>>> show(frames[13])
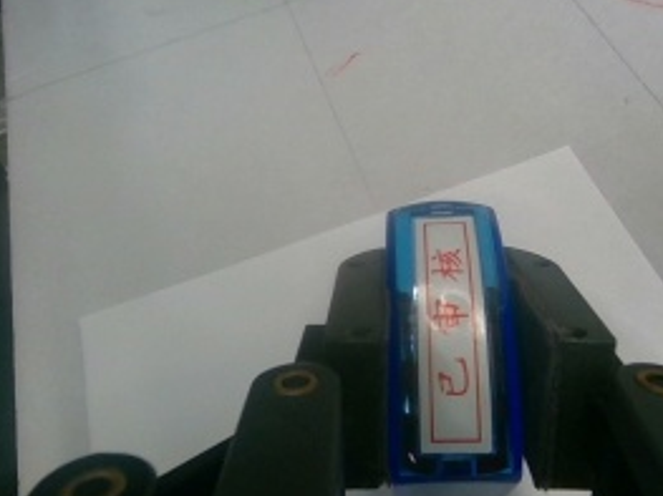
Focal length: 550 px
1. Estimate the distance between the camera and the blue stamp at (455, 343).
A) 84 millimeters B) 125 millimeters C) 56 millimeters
A
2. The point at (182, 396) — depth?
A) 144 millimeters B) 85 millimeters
A
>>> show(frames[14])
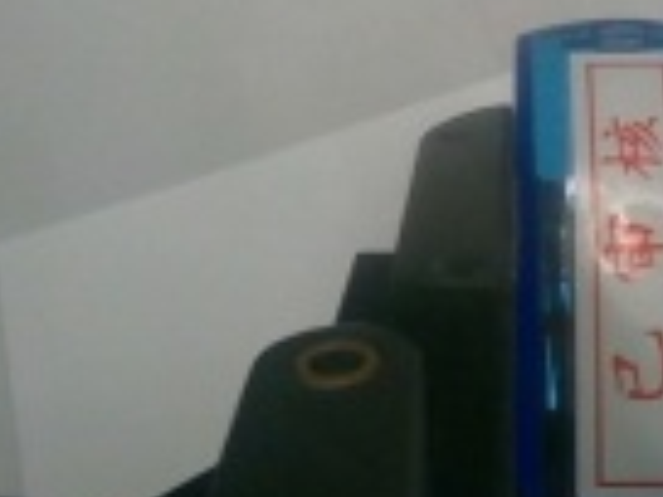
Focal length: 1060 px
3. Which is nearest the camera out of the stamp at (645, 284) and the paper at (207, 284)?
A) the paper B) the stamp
B
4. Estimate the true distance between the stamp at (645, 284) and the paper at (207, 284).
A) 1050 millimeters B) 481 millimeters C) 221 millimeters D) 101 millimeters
D
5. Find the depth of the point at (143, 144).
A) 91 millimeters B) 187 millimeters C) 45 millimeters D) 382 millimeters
B
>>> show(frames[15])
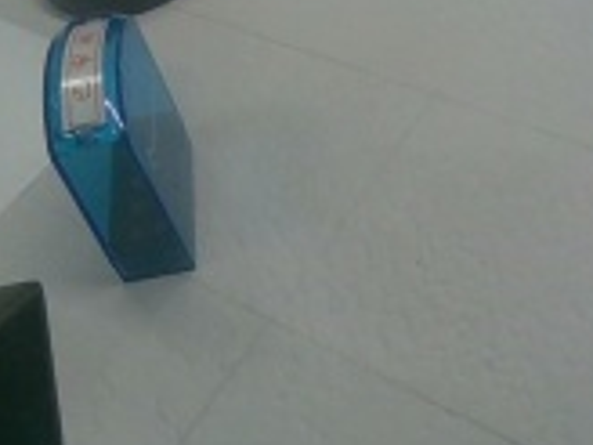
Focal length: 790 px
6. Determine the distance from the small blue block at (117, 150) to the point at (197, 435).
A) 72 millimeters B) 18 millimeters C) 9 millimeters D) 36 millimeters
A
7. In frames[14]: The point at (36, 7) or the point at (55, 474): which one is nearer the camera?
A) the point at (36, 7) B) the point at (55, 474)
B
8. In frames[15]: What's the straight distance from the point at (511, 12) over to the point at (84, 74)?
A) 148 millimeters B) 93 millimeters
A
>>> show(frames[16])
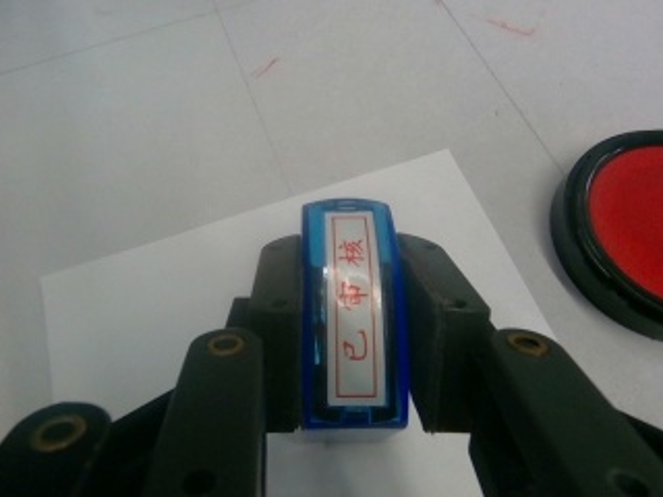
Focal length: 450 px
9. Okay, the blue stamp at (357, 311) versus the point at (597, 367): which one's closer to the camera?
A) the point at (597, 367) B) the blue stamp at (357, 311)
B
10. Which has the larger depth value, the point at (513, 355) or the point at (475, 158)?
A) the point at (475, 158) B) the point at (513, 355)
A
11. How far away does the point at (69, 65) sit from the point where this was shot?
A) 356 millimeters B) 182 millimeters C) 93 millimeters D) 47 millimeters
B
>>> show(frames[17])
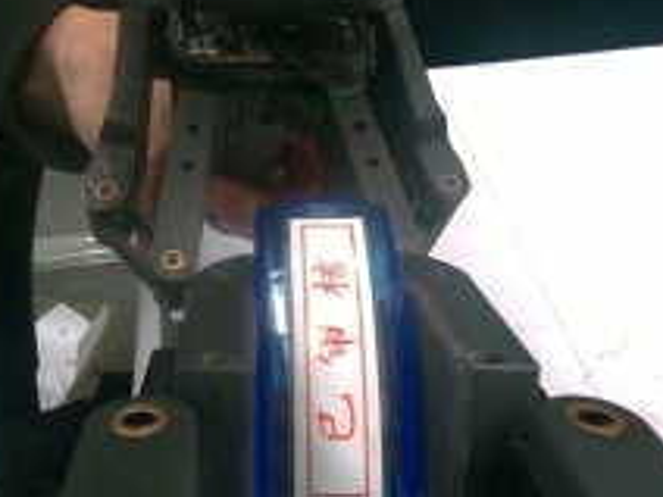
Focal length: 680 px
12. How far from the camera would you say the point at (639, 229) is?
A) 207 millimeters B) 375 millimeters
B
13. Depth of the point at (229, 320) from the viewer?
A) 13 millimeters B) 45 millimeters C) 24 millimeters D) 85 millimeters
D
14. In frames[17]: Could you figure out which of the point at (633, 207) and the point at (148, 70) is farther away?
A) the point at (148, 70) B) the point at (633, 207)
B
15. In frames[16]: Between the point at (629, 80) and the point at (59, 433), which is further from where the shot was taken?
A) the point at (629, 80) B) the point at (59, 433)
A
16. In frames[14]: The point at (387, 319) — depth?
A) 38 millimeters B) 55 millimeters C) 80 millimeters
C
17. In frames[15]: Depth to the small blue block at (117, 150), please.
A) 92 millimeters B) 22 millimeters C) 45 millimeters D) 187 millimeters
D
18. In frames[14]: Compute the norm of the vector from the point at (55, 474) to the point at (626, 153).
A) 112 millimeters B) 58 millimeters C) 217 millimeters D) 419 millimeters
A
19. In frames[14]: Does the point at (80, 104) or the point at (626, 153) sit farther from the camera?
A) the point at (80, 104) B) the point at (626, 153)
A
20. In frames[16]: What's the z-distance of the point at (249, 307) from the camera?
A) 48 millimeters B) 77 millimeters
B
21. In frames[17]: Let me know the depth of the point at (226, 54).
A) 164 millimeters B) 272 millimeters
A
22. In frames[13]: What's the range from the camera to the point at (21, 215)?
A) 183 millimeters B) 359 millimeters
A
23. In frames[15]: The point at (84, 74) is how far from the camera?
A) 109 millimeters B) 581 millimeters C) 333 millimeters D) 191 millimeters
D
